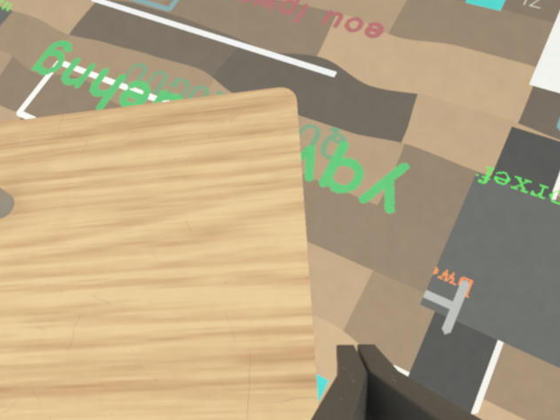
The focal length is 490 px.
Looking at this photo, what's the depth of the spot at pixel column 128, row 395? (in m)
About 0.201 m.
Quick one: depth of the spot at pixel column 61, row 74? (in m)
Estimated at 0.279 m.
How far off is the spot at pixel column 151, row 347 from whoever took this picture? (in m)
I'd estimate 0.208 m.
